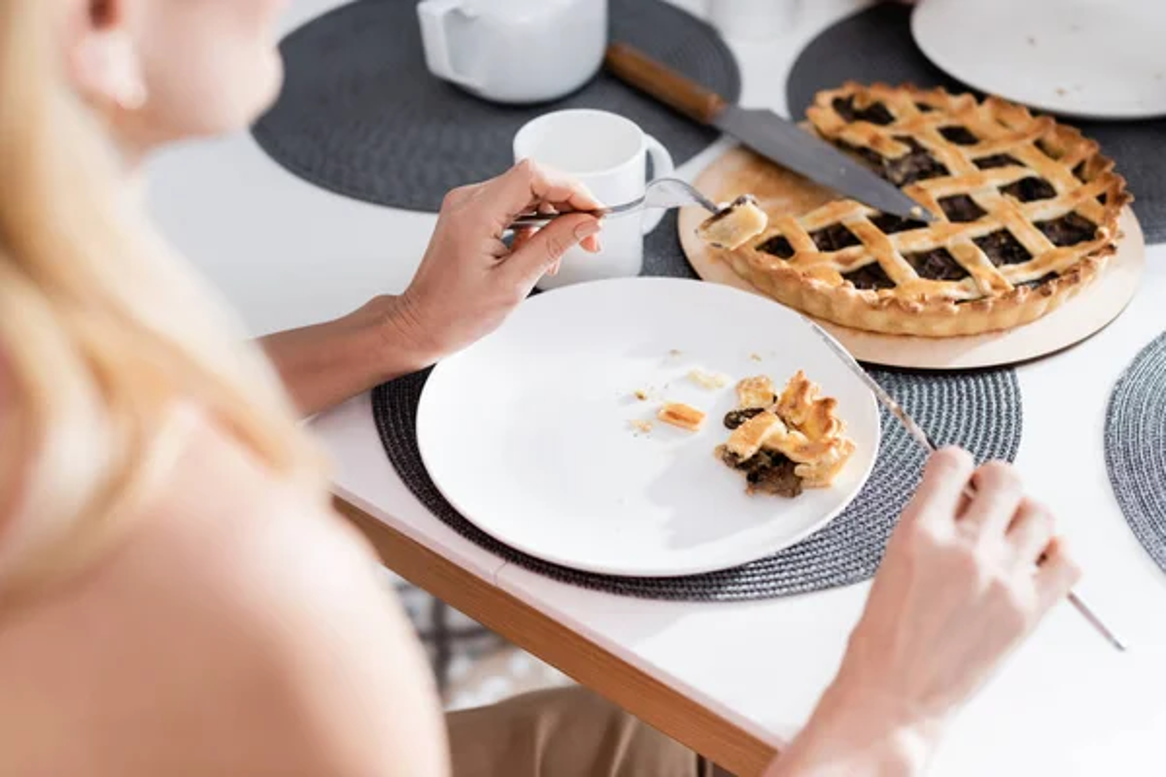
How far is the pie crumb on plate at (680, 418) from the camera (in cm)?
102.5
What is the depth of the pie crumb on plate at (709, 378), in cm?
106.9
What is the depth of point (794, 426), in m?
0.968
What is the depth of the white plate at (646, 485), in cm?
102.4
